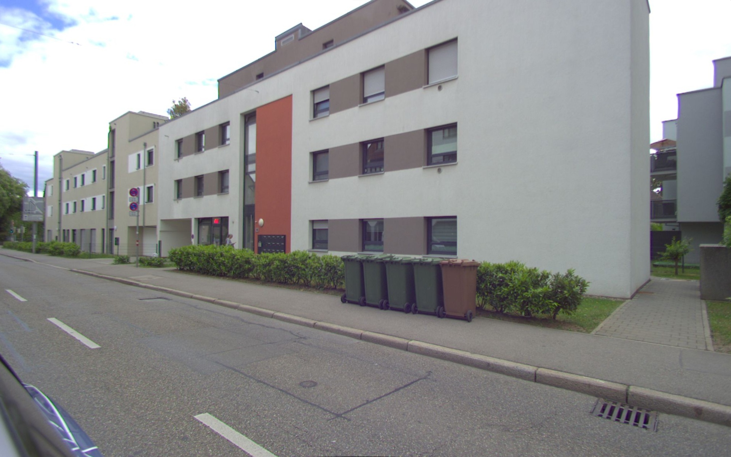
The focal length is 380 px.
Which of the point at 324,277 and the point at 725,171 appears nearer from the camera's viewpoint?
the point at 324,277

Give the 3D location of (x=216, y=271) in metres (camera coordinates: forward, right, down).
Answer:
(13.74, -5.18, 1.55)

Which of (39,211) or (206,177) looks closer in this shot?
(206,177)

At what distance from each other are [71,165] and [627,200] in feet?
199

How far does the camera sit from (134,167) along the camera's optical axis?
32.4 meters

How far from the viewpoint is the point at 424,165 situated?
1332 centimetres

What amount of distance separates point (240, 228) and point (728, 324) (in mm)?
19753

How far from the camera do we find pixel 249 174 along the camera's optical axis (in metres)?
21.1

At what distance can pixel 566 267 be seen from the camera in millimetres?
10284

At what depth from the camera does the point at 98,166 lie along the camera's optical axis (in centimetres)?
3900

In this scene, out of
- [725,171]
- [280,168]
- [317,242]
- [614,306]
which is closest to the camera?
[614,306]

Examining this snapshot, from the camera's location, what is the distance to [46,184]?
5626 cm

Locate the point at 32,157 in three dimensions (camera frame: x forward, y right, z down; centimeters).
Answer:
(3417, -2943, -605)

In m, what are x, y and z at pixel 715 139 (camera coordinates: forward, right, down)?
(20.36, 19.07, -4.58)

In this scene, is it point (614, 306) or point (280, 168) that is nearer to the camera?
point (614, 306)

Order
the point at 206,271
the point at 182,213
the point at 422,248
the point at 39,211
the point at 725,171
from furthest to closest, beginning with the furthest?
1. the point at 39,211
2. the point at 182,213
3. the point at 725,171
4. the point at 206,271
5. the point at 422,248

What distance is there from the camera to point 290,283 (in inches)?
448

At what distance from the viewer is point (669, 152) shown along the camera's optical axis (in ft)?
73.4

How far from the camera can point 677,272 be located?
53.2 feet

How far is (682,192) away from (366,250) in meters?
24.0

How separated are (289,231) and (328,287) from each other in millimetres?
8050

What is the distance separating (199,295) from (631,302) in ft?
36.1

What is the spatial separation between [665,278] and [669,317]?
904cm
